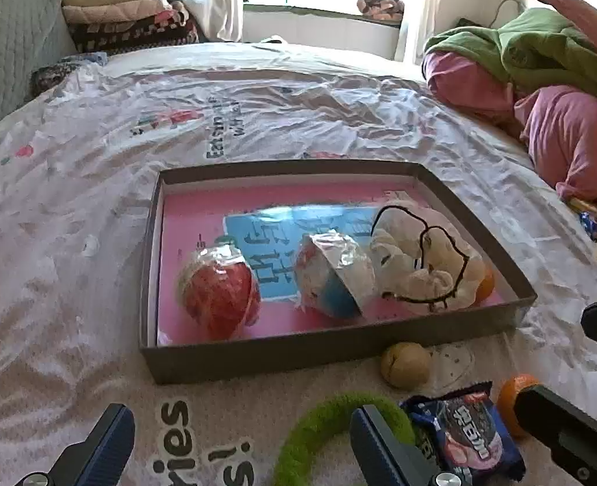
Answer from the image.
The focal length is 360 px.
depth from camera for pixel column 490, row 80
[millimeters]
808 millimeters.
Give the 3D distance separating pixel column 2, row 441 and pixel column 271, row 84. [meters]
0.758 meters.
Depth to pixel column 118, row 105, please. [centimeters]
59.1 centimeters.
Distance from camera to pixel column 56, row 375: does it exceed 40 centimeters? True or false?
False.
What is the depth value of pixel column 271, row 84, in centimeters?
72.4 centimeters.
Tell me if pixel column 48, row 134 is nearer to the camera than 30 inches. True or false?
True.
